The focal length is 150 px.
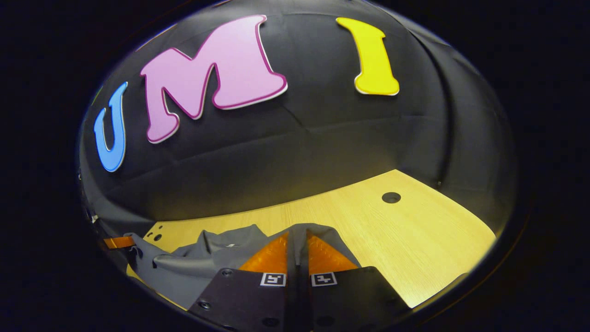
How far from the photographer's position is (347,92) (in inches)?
10.61

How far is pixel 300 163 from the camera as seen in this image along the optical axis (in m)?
0.353

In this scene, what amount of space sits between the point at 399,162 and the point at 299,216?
0.401m

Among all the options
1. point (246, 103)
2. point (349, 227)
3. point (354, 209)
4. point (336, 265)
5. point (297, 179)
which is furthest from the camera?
point (297, 179)

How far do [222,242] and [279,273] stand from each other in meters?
0.315

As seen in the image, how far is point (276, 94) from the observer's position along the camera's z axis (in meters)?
0.247

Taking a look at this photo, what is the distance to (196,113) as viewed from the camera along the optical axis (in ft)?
0.754

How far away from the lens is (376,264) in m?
0.171

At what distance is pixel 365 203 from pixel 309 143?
0.718 feet

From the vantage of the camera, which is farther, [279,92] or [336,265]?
[279,92]

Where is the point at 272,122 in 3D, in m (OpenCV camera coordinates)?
(-0.048, -0.108, 0.282)

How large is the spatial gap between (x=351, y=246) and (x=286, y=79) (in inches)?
14.95

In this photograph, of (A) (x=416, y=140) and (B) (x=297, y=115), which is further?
(A) (x=416, y=140)

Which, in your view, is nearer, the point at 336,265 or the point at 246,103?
the point at 336,265

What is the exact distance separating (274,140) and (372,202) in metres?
0.292

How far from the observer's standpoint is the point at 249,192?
14.96 inches

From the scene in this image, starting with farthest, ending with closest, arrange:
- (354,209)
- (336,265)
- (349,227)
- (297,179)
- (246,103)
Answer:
(297,179) → (354,209) → (349,227) → (246,103) → (336,265)

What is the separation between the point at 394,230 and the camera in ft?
0.741

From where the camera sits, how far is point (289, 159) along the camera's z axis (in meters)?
0.341

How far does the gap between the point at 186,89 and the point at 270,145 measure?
0.240m

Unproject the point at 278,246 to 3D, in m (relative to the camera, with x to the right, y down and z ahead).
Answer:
(-0.015, 0.073, 0.108)

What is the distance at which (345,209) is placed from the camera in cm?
34.0

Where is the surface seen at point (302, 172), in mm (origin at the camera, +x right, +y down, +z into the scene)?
(17, 8, 371)
